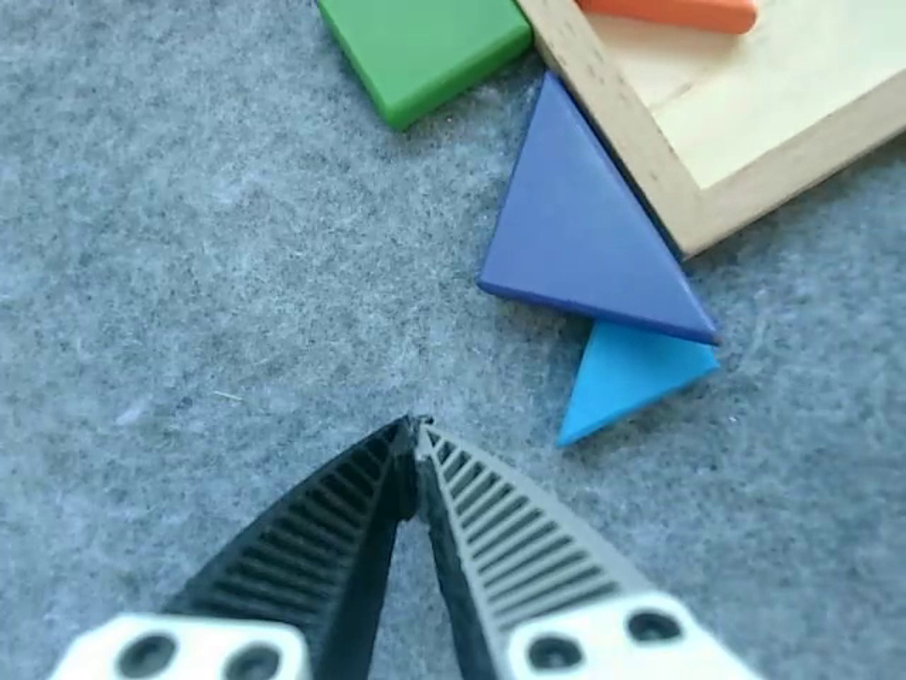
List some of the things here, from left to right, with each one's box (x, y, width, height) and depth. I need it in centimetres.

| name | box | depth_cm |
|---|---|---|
| green block | [319, 0, 212, 129] | 13.4 |
| dark blue triangle block | [478, 72, 241, 272] | 12.2 |
| wooden tray | [518, 0, 388, 256] | 13.0 |
| light blue triangle block | [558, 322, 160, 123] | 12.2 |

